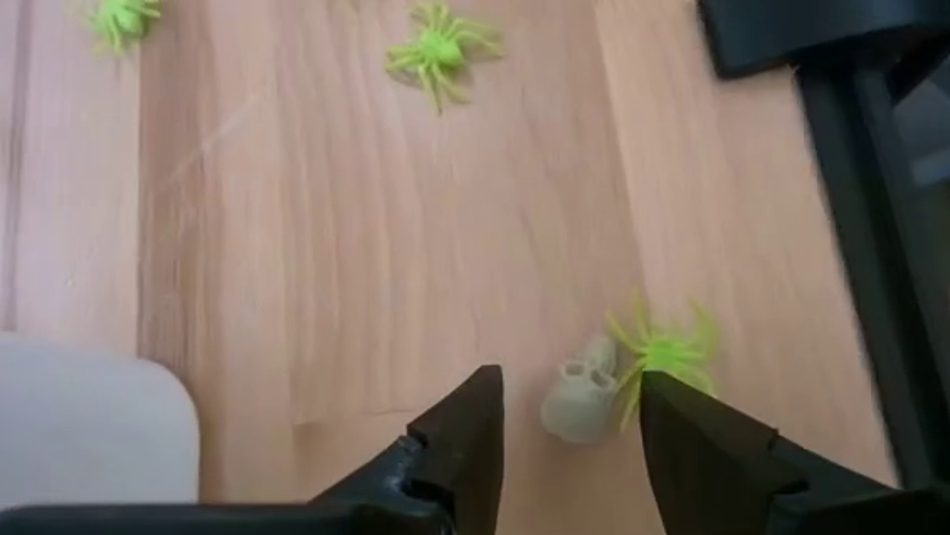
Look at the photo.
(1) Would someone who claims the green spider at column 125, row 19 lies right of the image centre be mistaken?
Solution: yes
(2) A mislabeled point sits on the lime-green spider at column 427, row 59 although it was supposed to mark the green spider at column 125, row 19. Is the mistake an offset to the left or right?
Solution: right
